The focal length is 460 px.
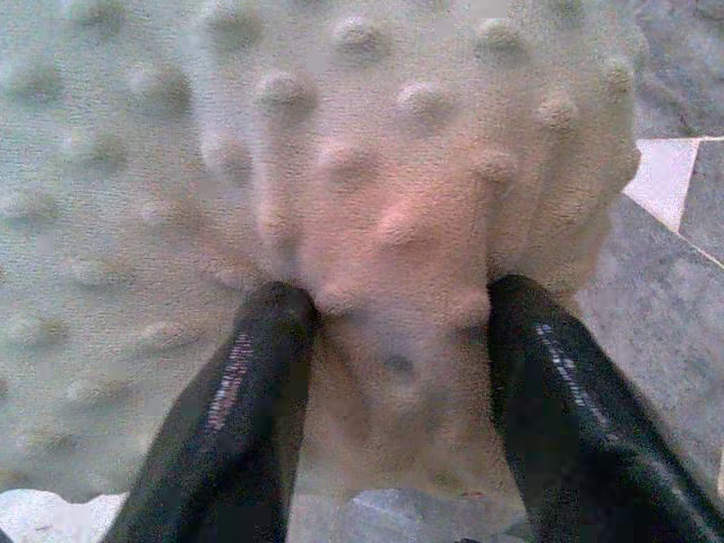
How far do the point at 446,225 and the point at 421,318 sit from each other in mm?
17

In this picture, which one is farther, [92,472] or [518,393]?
[92,472]

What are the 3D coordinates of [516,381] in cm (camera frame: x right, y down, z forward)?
(2.5, 1.8, 7.4)

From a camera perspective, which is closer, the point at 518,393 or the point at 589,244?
the point at 518,393

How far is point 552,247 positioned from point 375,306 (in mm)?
40

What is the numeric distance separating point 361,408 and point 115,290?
0.06 metres

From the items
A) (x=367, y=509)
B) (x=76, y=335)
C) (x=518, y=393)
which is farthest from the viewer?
(x=367, y=509)

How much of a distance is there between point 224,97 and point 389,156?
32mm

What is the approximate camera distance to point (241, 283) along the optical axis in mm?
95

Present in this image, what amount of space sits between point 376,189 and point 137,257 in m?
0.05

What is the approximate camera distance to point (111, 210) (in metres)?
0.09

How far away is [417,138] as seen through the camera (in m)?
0.08

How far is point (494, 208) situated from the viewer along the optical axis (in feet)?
0.27

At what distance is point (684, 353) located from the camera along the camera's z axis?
43.8 centimetres

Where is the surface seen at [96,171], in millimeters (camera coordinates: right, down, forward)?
(-51, -18, 87)

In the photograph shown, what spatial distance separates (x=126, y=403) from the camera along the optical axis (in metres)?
0.10

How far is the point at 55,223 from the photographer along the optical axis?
0.09m

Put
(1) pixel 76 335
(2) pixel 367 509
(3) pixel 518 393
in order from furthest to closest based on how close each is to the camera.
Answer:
(2) pixel 367 509, (1) pixel 76 335, (3) pixel 518 393

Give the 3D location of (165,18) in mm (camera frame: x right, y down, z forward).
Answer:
(-35, -43, 80)

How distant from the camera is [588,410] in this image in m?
0.06

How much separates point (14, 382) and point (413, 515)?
16.46 inches

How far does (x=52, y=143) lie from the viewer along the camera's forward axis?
8.6 cm
